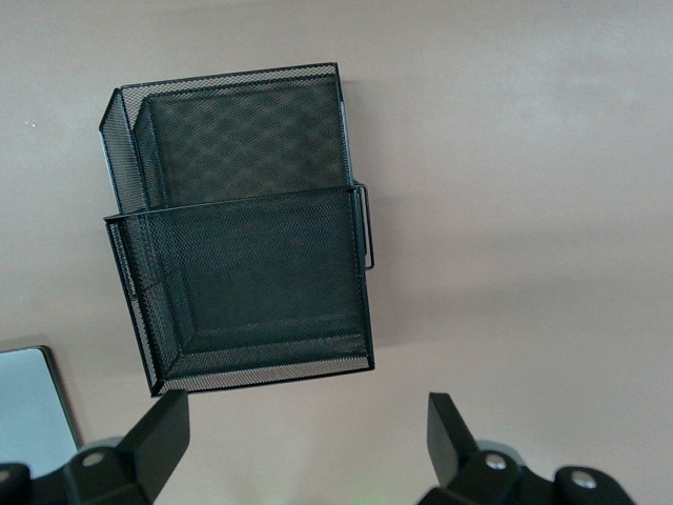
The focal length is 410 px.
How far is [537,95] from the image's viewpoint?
53.1cm

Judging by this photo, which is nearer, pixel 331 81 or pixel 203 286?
pixel 331 81

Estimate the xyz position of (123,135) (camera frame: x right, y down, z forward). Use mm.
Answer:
(-235, -129, 439)

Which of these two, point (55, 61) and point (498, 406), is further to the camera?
point (498, 406)

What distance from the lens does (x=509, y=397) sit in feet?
2.066

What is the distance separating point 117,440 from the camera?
618 mm

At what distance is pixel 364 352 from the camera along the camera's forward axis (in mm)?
472

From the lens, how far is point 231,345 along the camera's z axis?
0.550 metres

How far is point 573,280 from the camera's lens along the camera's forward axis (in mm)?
591

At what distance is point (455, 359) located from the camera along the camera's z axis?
2.006ft

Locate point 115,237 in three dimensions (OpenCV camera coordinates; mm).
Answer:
(-225, -17, 406)

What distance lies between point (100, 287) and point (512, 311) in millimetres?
591

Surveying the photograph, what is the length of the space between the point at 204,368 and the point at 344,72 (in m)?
0.403

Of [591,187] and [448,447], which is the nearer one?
[448,447]

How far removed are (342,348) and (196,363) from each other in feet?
0.591

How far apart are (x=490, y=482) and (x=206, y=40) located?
55.3cm

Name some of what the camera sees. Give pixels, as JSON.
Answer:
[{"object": "black mesh basket", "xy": [225, 203]}]

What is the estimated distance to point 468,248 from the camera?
0.574 m
